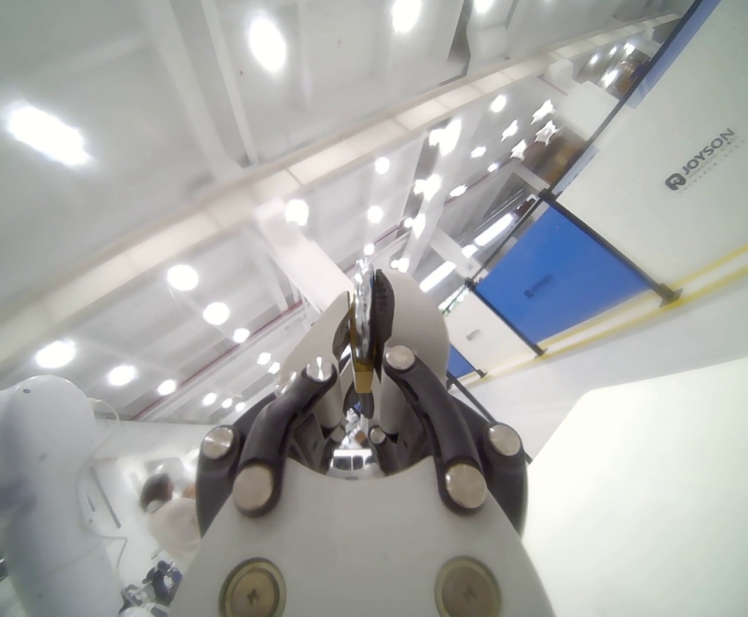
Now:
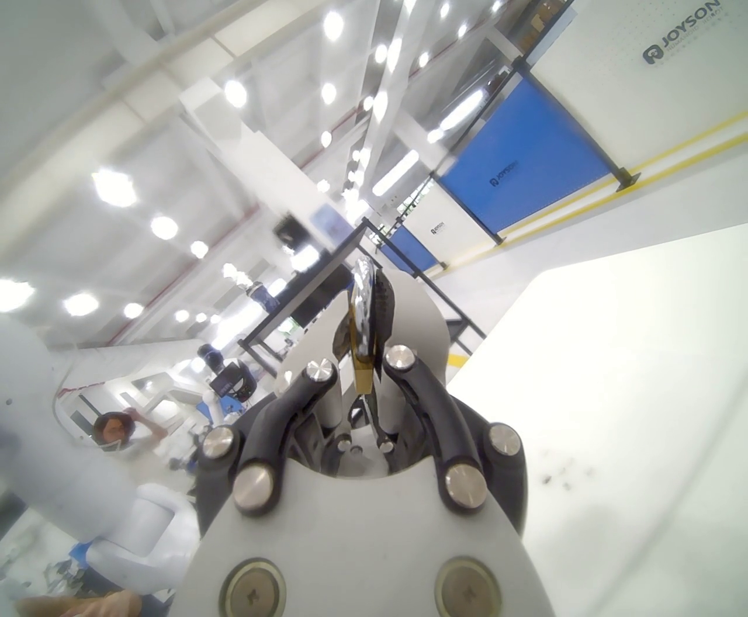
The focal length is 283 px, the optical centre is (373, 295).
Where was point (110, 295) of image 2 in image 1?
[150, 369]
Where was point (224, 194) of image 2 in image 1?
[274, 289]
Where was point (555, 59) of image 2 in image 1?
[580, 188]
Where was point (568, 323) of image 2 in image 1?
[623, 456]
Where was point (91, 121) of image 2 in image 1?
[177, 222]
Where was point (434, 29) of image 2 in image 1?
[468, 167]
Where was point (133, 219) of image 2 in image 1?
[190, 303]
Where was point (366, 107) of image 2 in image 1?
[406, 226]
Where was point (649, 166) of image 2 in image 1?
[691, 281]
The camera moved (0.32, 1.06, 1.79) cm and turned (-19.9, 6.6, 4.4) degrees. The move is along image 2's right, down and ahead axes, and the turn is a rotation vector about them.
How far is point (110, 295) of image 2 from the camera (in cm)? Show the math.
In image 1: (150, 369)
Lens distortion: too large to triangulate
Estimated depth ~ 388.0 cm
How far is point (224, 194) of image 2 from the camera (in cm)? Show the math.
In image 1: (274, 289)
Lens distortion: small
Corrected for the turn = (274, 289) rotated by (19.9, -6.6, -4.4) degrees = (223, 193)
Shift in x = 223 - 224 = -1 px, too small to triangulate
Estimated depth ~ 414.9 cm
